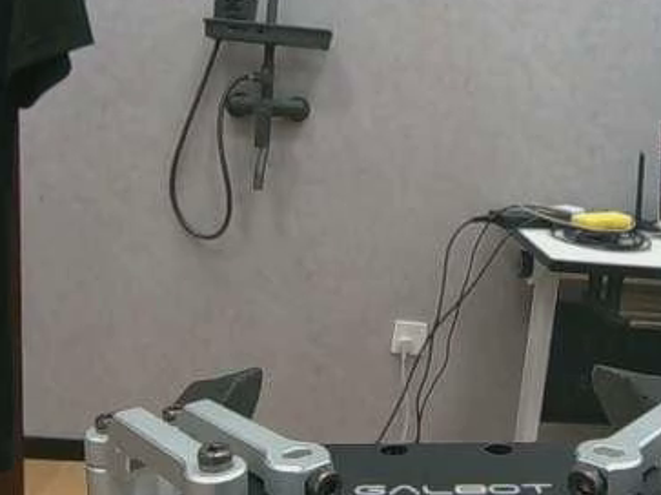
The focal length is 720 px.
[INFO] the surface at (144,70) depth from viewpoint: 1.676 m
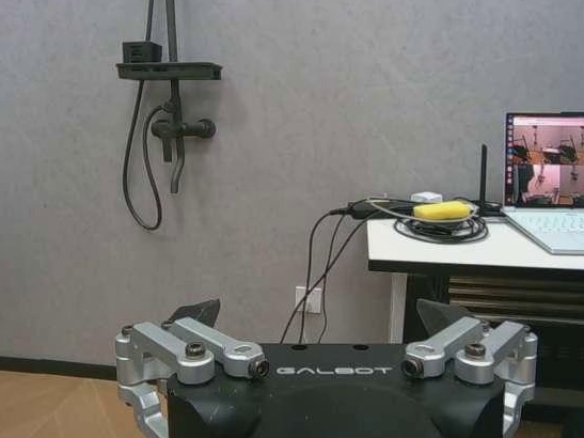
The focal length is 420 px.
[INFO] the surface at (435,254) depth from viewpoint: 0.773 m
